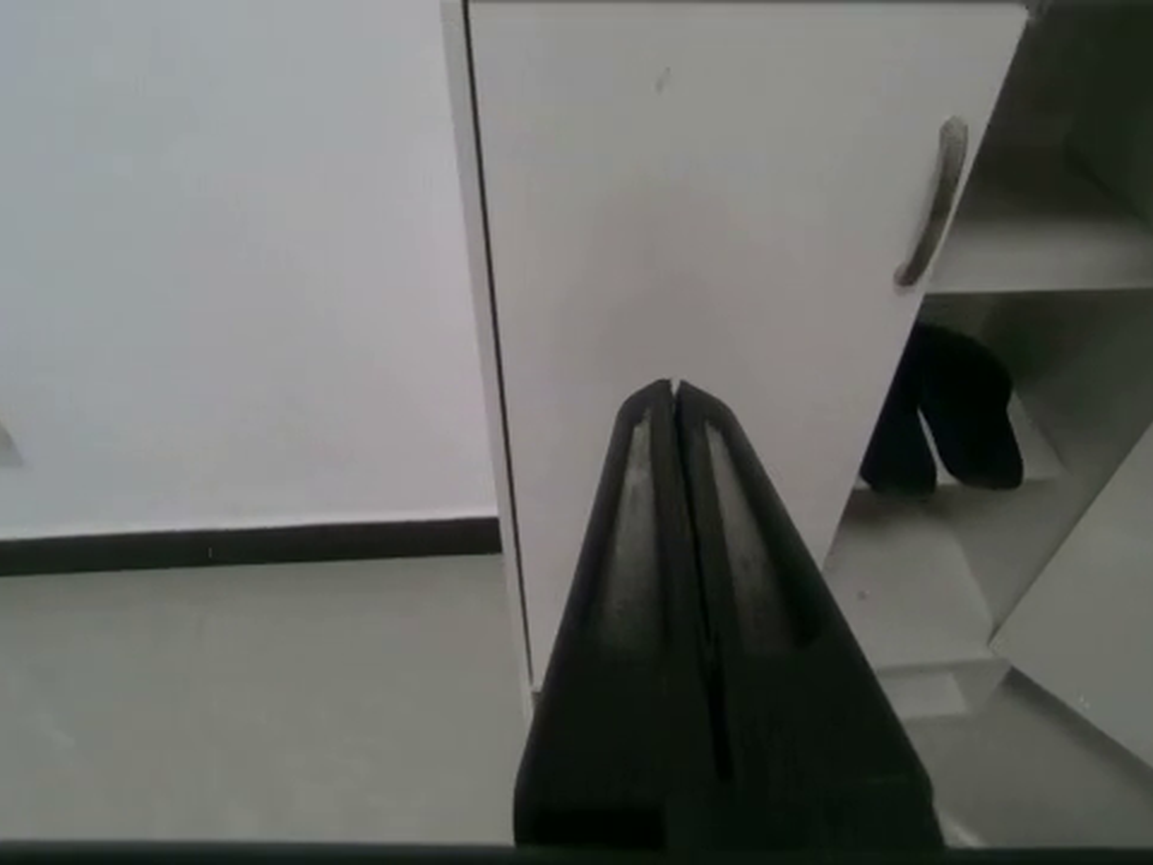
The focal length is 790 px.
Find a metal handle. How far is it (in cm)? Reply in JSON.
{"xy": [952, 133], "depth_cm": 37.8}
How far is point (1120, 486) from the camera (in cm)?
61.9
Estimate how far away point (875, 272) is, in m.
0.44
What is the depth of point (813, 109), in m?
0.37
